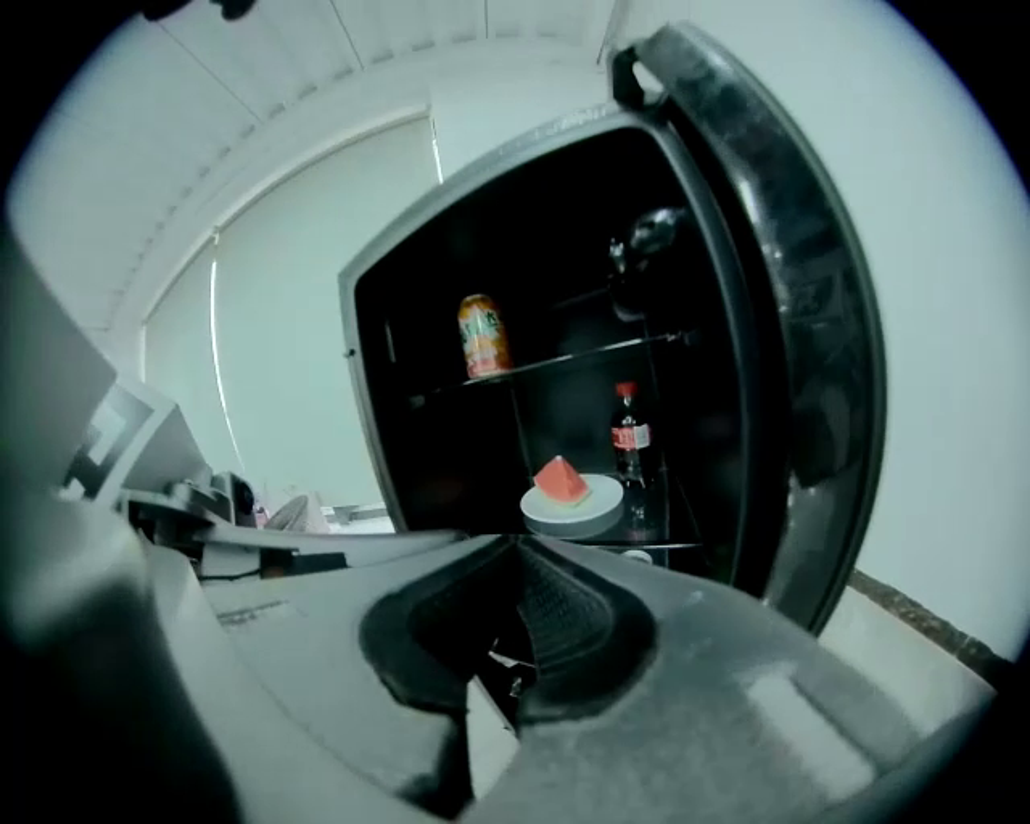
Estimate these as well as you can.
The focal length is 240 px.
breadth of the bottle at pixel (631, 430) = 6 cm
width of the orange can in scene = 5 cm
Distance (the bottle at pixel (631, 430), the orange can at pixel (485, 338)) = 23 cm
